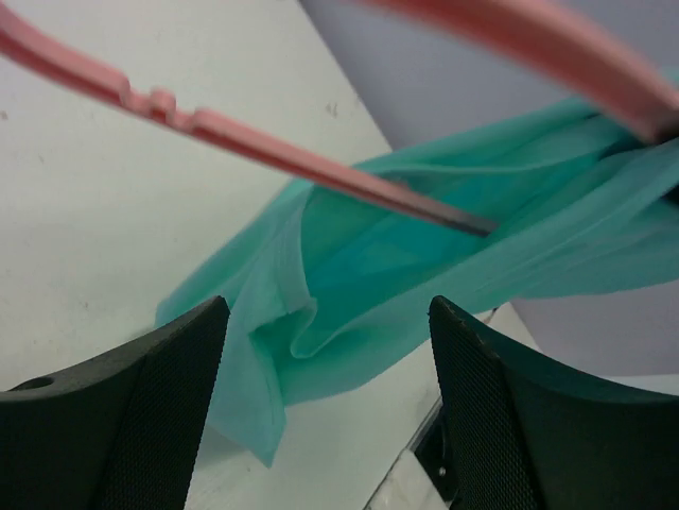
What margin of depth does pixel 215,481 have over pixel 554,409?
27.9 cm

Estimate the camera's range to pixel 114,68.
44.7 cm

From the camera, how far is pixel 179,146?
46.1 cm

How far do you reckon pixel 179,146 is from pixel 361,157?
30.6 cm

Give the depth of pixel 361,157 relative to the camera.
67.9 cm

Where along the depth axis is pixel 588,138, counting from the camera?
16.6 cm

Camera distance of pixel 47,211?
34.8 cm

